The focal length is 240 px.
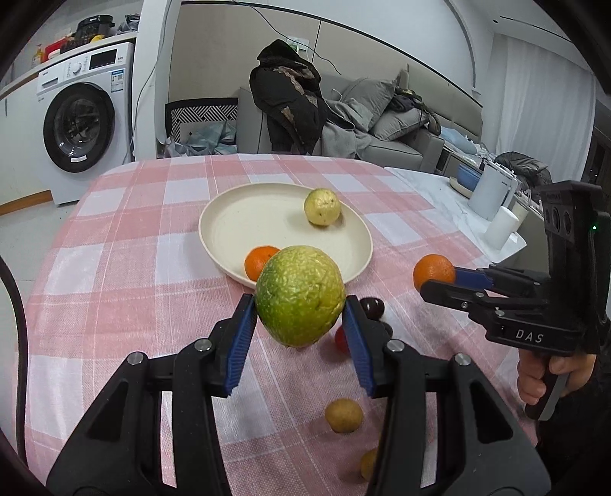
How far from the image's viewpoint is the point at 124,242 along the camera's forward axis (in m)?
0.222

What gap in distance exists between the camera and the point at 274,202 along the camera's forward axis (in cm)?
33.2

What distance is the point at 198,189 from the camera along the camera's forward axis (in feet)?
1.114

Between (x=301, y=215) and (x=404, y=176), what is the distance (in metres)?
0.727

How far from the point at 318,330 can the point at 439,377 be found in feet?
0.190

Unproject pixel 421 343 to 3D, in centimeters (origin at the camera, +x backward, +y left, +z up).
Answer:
(-19.2, -12.0, -10.3)

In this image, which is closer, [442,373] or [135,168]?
[442,373]

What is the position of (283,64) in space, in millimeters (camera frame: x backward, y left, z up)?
(-884, 74, 827)

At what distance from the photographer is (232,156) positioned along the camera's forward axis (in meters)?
0.464

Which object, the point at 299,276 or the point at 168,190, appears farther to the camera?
the point at 168,190

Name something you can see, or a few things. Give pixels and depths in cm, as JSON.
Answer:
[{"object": "plate", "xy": [229, 213], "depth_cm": 28.9}, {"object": "green guava", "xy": [300, 294], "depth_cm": 9.9}]

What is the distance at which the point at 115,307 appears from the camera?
16.1 centimetres

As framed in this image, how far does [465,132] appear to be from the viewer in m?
2.270

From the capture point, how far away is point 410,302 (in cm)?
23.4

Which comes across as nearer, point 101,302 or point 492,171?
point 101,302

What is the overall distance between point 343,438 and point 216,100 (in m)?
1.780

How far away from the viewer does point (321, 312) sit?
0.329 feet

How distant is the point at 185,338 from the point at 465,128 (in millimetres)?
3479
